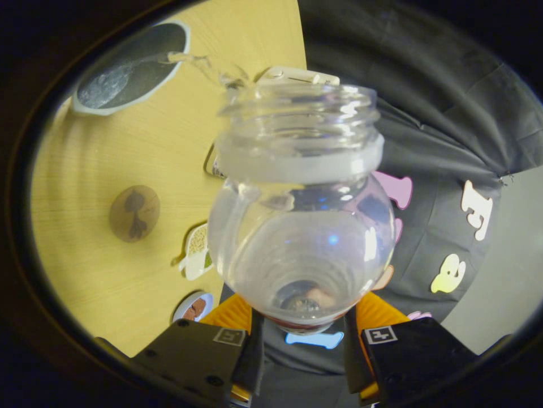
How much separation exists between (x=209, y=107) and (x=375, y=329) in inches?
14.57

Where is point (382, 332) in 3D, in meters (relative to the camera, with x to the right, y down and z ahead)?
(0.046, 0.067, 0.052)

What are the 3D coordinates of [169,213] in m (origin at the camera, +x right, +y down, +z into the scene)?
(-0.180, 0.016, 0.290)

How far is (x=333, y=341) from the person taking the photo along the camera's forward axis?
627 mm

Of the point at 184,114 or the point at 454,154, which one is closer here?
the point at 184,114

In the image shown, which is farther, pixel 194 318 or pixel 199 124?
pixel 194 318

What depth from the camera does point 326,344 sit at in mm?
631

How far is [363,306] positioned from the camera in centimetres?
8.5

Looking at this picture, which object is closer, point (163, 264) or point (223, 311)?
point (223, 311)

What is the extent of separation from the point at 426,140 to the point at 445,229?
1.714 ft

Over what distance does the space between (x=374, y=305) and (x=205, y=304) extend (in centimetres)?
55.3

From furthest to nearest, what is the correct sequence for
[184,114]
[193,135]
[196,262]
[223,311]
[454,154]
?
[454,154] > [196,262] > [193,135] > [184,114] > [223,311]

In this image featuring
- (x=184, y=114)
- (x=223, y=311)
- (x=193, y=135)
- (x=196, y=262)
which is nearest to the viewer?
(x=223, y=311)

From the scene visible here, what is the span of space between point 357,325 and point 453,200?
3.229 ft

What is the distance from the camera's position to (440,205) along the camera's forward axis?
591 mm

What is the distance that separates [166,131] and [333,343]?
3.540 ft

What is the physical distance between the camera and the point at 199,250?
1.268 ft

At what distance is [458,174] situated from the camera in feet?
1.910

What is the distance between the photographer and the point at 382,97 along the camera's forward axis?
0.614 m

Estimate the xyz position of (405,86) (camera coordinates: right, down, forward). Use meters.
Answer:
(0.528, -0.601, 0.480)

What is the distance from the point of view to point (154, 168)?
0.754ft

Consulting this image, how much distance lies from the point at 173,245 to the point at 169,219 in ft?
0.213

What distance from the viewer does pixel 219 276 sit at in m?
0.552
